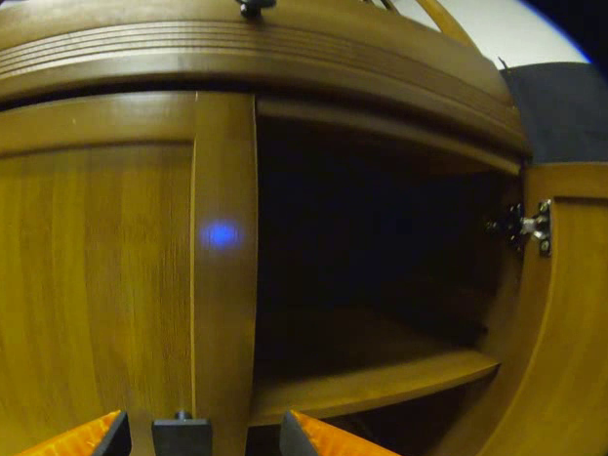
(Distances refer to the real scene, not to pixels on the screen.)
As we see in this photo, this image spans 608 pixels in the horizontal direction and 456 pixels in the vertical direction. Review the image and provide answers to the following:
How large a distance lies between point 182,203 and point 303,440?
0.140 meters

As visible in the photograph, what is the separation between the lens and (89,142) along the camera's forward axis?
0.128 meters

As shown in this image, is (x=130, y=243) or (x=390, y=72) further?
(x=390, y=72)

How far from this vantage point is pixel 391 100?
183 mm

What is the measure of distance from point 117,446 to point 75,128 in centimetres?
18.2

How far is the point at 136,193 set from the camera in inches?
5.50

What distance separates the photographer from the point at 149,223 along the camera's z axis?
143 mm

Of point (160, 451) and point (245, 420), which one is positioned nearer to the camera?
point (160, 451)

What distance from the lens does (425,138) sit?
0.199 meters

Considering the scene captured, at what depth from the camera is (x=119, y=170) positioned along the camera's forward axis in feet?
0.446

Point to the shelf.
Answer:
(365, 381)

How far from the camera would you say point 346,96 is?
0.570 ft

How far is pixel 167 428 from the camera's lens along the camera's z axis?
0.124 m

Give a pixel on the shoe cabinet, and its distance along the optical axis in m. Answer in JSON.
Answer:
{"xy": [209, 40], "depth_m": 0.146}

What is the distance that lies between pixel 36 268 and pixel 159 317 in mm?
78

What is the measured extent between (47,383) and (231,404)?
0.121m

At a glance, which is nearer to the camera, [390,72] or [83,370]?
[83,370]

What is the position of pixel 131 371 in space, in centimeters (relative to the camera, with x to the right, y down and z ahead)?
(-9.5, 9.3, 14.0)

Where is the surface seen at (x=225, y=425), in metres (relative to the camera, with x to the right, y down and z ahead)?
(-0.041, 0.140, 0.155)
